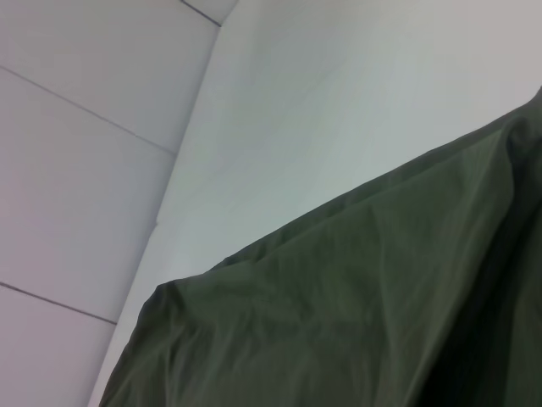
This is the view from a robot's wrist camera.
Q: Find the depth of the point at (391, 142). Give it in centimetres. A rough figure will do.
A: 40
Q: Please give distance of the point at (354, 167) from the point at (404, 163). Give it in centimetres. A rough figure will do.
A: 7
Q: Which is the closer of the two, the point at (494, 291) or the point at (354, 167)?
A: point at (494, 291)
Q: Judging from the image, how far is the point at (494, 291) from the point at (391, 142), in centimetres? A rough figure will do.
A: 18
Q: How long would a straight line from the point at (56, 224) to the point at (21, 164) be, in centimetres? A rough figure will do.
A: 13
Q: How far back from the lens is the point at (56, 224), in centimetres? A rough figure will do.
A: 99
